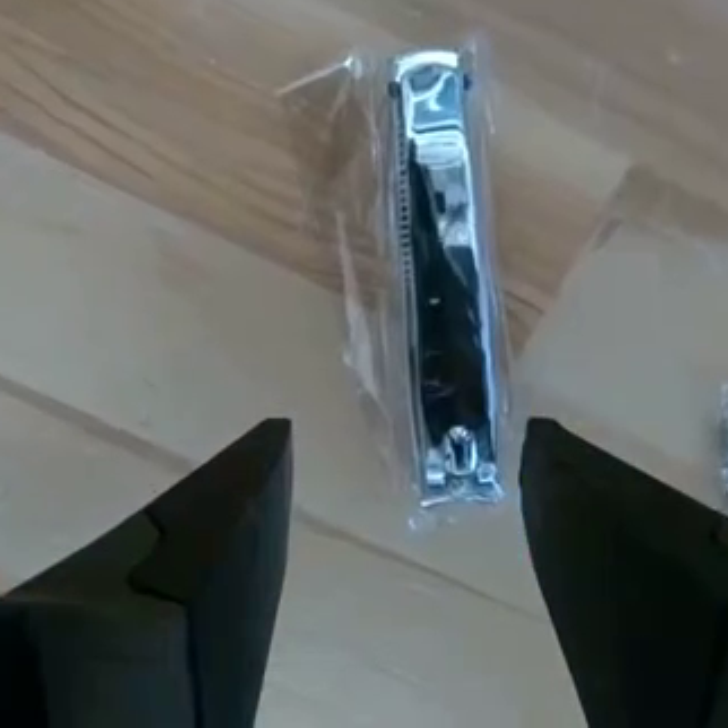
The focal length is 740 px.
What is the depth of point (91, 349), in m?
0.138
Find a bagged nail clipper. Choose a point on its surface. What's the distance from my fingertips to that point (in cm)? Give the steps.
Where the fingertips would meet: at (407, 448), depth ~ 10.9 cm
Bagged nail clipper: at (399, 193), depth ~ 12.6 cm
Forward = object depth - fingertip depth = 12.6 - 10.9 = 1.7 cm
Right of the fingertips ~ 0.0 cm
Down from the fingertips ~ -4.1 cm
Distance = sqrt(forward**2 + right**2 + down**2) = sqrt(1.7**2 + 0.0**2 + (-4.1)**2) = 4.4 cm
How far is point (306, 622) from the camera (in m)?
0.154
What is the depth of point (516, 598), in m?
0.150
